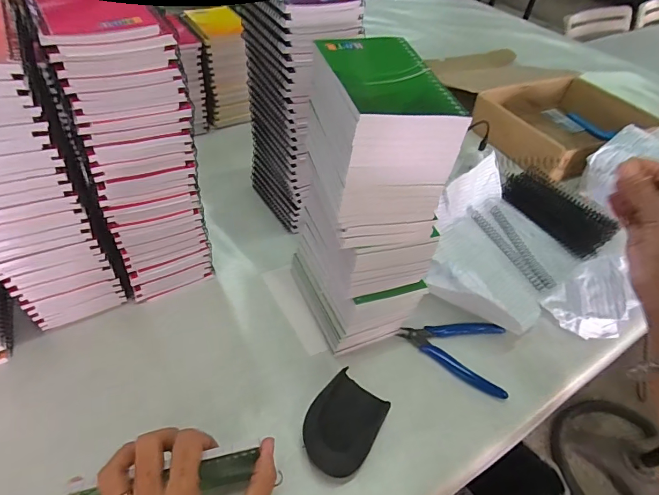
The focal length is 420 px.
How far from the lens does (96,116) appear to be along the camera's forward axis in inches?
13.19

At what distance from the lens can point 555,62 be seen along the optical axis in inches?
41.29

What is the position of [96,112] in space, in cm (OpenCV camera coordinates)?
(-18.9, -10.9, 33.4)

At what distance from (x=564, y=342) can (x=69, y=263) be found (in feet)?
1.797

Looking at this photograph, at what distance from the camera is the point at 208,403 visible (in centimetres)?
40.9

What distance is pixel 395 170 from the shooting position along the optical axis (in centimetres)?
30.6

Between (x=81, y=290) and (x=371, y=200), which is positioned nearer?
(x=371, y=200)

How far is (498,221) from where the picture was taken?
2.041 feet

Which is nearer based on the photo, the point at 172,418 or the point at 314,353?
the point at 172,418

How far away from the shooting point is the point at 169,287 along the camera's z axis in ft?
1.604

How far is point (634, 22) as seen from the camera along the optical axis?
64.21 inches

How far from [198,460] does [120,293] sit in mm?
245

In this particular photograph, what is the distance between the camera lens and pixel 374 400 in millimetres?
404

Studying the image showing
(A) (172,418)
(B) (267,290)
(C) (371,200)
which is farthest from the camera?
(B) (267,290)

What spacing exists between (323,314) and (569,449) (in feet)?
3.611

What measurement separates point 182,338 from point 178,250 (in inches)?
3.84

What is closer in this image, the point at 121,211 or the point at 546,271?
the point at 121,211

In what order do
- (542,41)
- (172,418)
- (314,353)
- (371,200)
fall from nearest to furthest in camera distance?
(371,200), (172,418), (314,353), (542,41)

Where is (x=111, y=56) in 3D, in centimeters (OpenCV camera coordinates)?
(-16.6, -14.6, 31.5)

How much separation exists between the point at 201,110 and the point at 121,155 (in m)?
0.354

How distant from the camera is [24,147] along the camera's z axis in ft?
1.022

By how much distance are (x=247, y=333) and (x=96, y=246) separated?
18.0cm

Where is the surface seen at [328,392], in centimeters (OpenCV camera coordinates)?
(-0.1, 14.3, 40.7)
